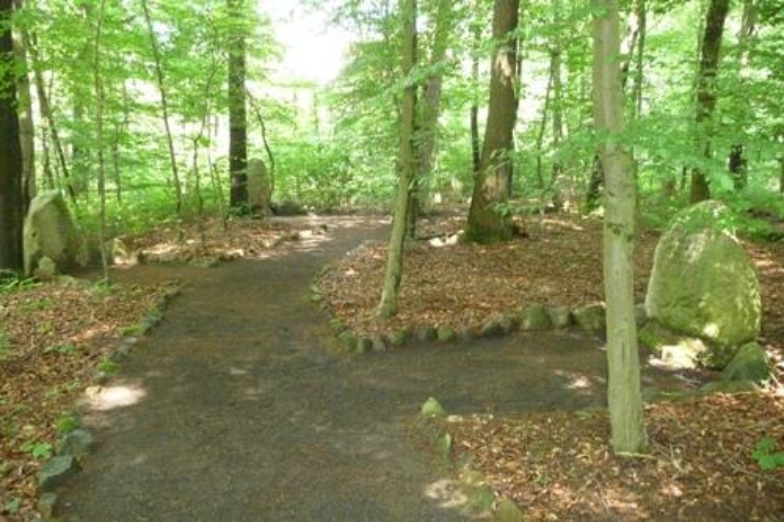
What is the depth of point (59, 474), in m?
4.227
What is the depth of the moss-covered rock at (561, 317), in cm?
723.8
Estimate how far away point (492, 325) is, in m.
7.074
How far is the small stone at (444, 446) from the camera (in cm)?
452.1
